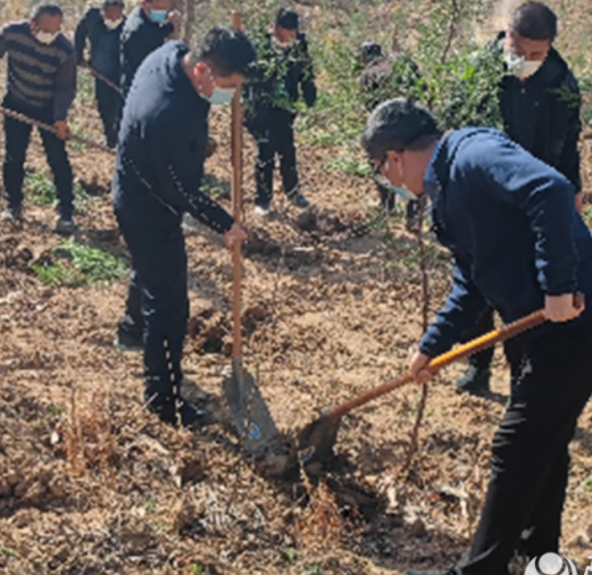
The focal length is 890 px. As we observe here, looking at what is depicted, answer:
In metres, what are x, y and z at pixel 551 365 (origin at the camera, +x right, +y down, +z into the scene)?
(0.87, 0.26, 3.00)

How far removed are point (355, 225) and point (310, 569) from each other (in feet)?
15.4

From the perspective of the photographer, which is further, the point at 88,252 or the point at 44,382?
the point at 88,252

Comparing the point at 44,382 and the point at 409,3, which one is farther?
the point at 409,3

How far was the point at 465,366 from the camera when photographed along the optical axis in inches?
220

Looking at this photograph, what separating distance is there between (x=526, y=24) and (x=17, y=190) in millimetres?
4779

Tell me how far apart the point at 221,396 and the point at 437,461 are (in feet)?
4.18

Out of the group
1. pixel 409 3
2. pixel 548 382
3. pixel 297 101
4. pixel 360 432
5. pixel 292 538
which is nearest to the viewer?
pixel 548 382

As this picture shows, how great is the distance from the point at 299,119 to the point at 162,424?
727 cm

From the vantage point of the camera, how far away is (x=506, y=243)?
2.94 metres

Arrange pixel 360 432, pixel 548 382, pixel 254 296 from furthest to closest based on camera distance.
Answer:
pixel 254 296 → pixel 360 432 → pixel 548 382

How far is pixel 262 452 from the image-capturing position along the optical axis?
430 centimetres

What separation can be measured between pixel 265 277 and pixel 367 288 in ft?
2.57

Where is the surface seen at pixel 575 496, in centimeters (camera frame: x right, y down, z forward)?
(136, 101, 432)

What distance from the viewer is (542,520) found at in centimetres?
351

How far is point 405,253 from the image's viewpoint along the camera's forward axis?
22.8 feet

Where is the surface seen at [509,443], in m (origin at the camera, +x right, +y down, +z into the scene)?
(0.74, 0.54, 3.10)

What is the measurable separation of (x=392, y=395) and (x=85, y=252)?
2.90 metres

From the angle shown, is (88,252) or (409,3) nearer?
(88,252)

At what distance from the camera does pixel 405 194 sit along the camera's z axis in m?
3.24

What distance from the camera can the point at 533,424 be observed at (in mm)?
3044

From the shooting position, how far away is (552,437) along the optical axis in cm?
308

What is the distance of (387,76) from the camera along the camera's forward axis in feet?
14.4
